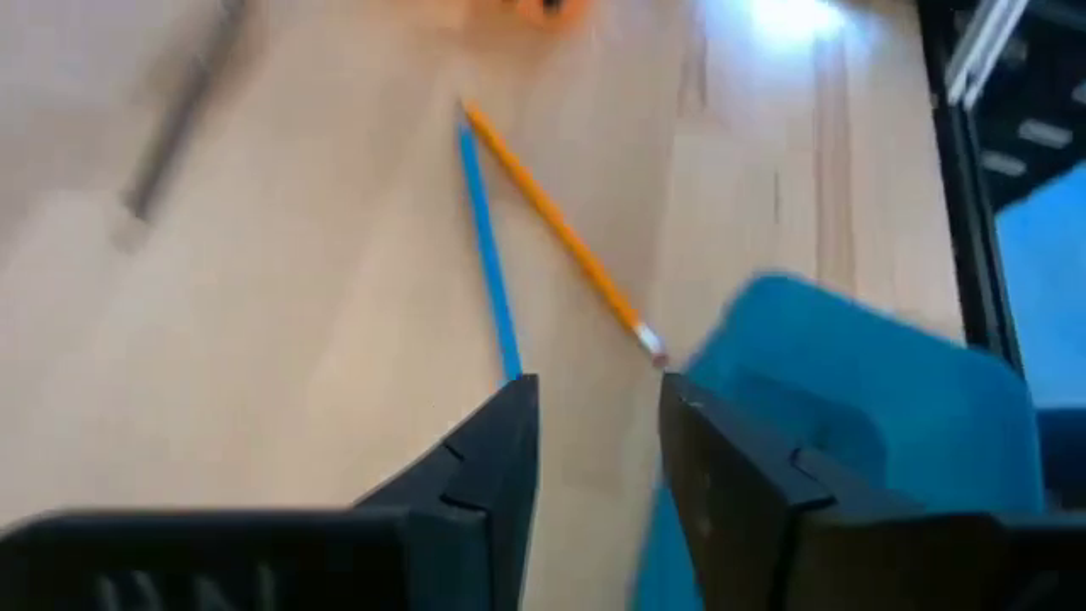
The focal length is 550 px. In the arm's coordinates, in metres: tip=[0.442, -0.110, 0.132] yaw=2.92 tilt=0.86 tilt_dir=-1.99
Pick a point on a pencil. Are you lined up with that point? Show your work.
Pencil: at (530, 187)
Spot straight below the gripper: (505, 503)
Offset right in the image ~ 0.006 m
Offset up in the image ~ 0.151 m
Image right, in the arm's axes = (cos(yaw), sin(yaw)) = (cos(2.92), sin(2.92)) = (-0.976, 0.220)
Image up, in the arm's axes = (-sin(yaw), cos(yaw)) = (-0.220, -0.976)
Move = offset right * image right + offset up * image up = 0.006 * (-0.976, 0.220) + 0.151 * (-0.220, -0.976) = (-0.039, -0.146) m
Target = tip + move = (0.442, -0.110) + (-0.039, -0.146) = (0.403, -0.256) m
Distance to move = sqrt((-0.039)**2 + (-0.146)**2) = 0.151 m
Lined up (within 0.02 m)? 0.151 >= 0.02, so no
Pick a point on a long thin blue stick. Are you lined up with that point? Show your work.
Long thin blue stick: at (472, 175)
Spot straight below the gripper: (505, 503)
Offset right in the image ~ -0.024 m
Offset up in the image ~ 0.155 m
Image right, in the arm's axes = (cos(yaw), sin(yaw)) = (cos(2.92), sin(2.92)) = (-0.976, 0.220)
Image up, in the arm's axes = (-sin(yaw), cos(yaw)) = (-0.220, -0.976)
Move = offset right * image right + offset up * image up = -0.024 * (-0.976, 0.220) + 0.155 * (-0.220, -0.976) = (-0.011, -0.157) m
Target = tip + move = (0.442, -0.110) + (-0.011, -0.157) = (0.431, -0.267) m
Distance to move = sqrt((-0.011)**2 + (-0.157)**2) = 0.157 m
Lined up (within 0.02 m)? 0.157 >= 0.02, so no
